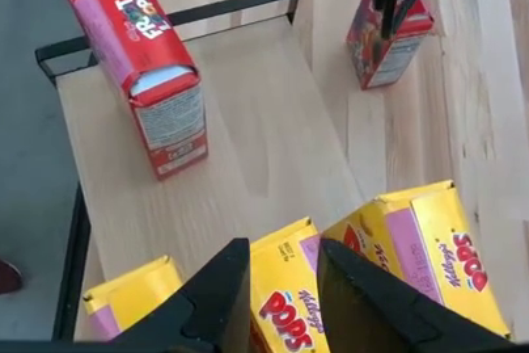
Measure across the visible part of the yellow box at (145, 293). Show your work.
Physical size ≈ 3.9 cm
Edge pixels: (90, 318), (179, 278)
Size in the image = √((179 - 90)² + (318 - 278)²) = 98 px
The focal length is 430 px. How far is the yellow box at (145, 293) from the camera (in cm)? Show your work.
Depth = focal length × physical size / size in the image = 430 × 3.9 / 98 = 17.1 cm
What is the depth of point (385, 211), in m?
0.184
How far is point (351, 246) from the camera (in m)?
0.226
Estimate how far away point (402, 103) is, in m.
0.505
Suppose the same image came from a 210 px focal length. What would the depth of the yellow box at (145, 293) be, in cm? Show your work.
Depth = focal length × physical size / size in the image = 210 × 3.9 / 98 = 8.4 cm
